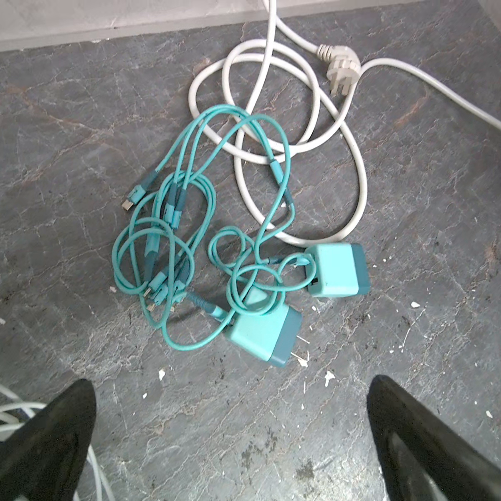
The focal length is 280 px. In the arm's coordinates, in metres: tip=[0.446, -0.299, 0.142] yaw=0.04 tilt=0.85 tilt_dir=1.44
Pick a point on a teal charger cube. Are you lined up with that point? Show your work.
Teal charger cube: pixel (342, 270)
Where the gripper would land if lowered straight down: (198, 373)
Offset right in the image ≈ 0.113 m
Offset up in the image ≈ 0.072 m
Image right, in the arm's axes = (cos(yaw), sin(yaw)) = (cos(0.04), sin(0.04)) = (0.999, 0.040)
Image up, in the arm's axes = (-sin(yaw), cos(yaw)) = (-0.040, 0.999)
Move = offset right × image right + offset up × image up = 0.113 × (0.999, 0.040) + 0.072 × (-0.040, 0.999) = (0.110, 0.076) m
Goal = tip + move = (0.446, -0.299) + (0.110, 0.076) = (0.556, -0.223) m
Length of the move = √(0.110² + 0.076²) = 0.134 m
Lined up (within 0.02 m)? 0.134 ≥ 0.02, so no
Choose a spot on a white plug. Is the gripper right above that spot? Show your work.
White plug: pixel (340, 56)
Where the gripper would land if lowered straight down: (198, 373)
Offset right in the image ≈ 0.140 m
Offset up in the image ≈ 0.294 m
Image right, in the arm's axes = (cos(yaw), sin(yaw)) = (cos(0.04), sin(0.04)) = (0.999, 0.040)
Image up, in the arm's axes = (-sin(yaw), cos(yaw)) = (-0.040, 0.999)
Move = offset right × image right + offset up × image up = 0.140 × (0.999, 0.040) + 0.294 × (-0.040, 0.999) = (0.128, 0.299) m
Goal = tip + move = (0.446, -0.299) + (0.128, 0.299) = (0.574, 0.000) m
Length of the move = √(0.128² + 0.299²) = 0.325 m
Lined up (within 0.02 m)? 0.325 ≥ 0.02, so no
